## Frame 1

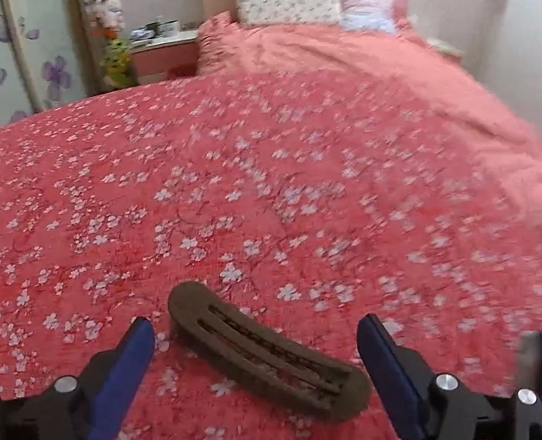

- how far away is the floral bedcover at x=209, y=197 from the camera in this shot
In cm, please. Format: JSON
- {"estimate_cm": 22.2}
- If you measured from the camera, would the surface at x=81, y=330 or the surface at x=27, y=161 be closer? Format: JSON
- {"estimate": "surface at x=81, y=330"}
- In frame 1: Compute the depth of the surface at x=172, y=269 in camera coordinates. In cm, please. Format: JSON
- {"estimate_cm": 17.9}
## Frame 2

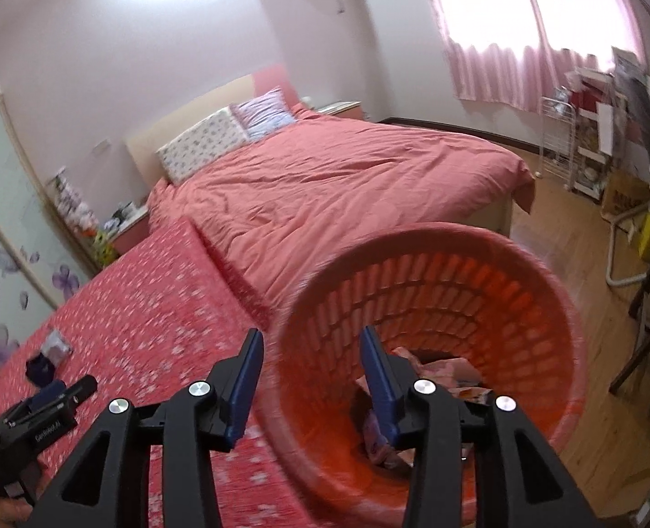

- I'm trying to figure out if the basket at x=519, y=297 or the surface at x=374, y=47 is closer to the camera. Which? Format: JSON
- {"estimate": "basket at x=519, y=297"}
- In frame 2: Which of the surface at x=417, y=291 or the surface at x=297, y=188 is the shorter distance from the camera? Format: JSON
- {"estimate": "surface at x=417, y=291"}
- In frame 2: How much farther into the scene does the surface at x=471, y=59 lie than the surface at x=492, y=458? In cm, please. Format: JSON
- {"estimate_cm": 149.4}
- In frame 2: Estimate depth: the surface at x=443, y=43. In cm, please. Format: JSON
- {"estimate_cm": 162.8}
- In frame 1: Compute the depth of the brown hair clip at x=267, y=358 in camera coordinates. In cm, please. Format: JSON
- {"estimate_cm": 13.6}
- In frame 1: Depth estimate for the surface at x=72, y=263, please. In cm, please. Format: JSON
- {"estimate_cm": 17.7}
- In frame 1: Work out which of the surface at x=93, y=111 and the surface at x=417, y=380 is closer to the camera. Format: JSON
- {"estimate": "surface at x=417, y=380"}
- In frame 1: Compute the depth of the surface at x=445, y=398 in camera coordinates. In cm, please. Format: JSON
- {"estimate_cm": 6.3}
